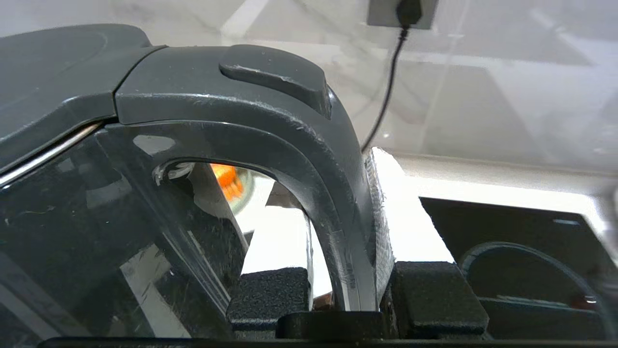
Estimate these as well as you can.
**Question:** Now find how far the point at (535, 81) is from the point at (525, 195). Measure in inches. Return JSON.
**Answer:** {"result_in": 8.5}

**Question:** Quick check: how far is the point at (431, 54) from the point at (247, 217) in inches? Return JSON.
**Answer:** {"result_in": 14.5}

**Question:** the depth at the point at (580, 120) in inches? Return JSON.
**Answer:** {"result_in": 19.6}

**Question:** How far off is the point at (214, 38) from the point at (580, 120) in inches? Return JSON.
**Answer:** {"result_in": 23.1}

